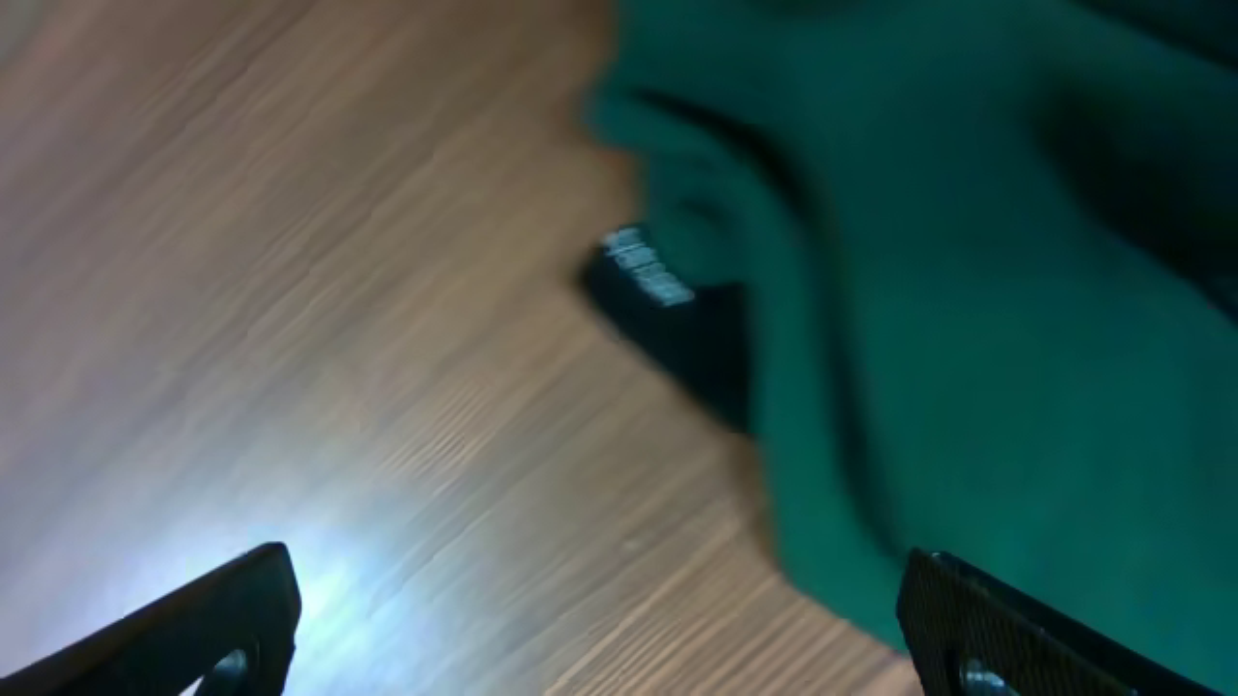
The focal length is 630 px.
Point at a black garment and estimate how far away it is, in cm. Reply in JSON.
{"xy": [677, 329], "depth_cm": 31.9}
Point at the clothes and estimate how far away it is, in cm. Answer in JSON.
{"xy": [968, 290], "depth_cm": 26.9}
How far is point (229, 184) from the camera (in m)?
0.366
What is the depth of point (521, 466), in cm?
34.1
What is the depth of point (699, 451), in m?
0.329
